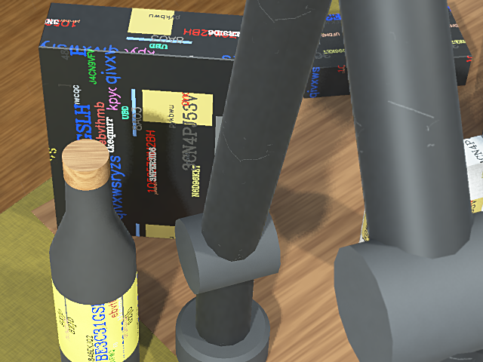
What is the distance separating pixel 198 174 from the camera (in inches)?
37.61

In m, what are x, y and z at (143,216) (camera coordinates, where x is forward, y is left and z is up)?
(0.994, 0.083, -0.030)

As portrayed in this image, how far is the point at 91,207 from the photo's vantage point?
76.7 cm

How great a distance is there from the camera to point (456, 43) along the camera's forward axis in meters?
1.157

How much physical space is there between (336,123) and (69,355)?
0.384 meters

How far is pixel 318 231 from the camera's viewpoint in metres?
1.026

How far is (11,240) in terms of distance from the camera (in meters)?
1.005

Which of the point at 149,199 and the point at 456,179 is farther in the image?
the point at 149,199

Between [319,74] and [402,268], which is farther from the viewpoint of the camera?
[319,74]

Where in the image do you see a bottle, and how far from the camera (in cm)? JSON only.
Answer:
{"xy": [93, 265], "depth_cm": 79.2}

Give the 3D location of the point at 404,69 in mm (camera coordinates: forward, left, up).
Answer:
(456, -63, 43)

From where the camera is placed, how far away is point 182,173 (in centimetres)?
95.5

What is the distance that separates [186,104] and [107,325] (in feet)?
0.598

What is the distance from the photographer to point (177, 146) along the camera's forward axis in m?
0.934

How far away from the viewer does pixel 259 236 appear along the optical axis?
2.636 feet

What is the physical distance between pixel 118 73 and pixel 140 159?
0.296 feet

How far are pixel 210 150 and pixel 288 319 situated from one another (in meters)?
0.152

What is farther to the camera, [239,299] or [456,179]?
[239,299]
